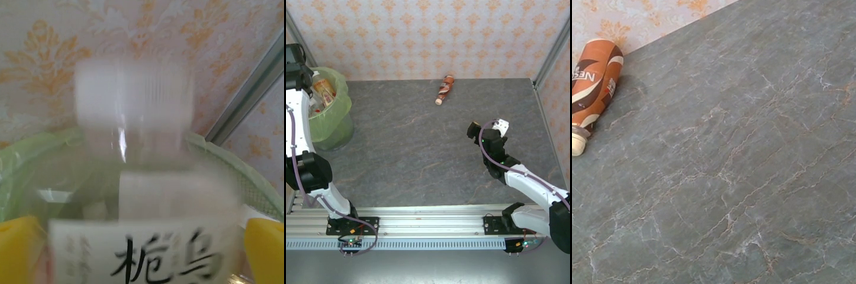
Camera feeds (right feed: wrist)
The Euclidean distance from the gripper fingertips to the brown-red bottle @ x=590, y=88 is 13.9 inches.
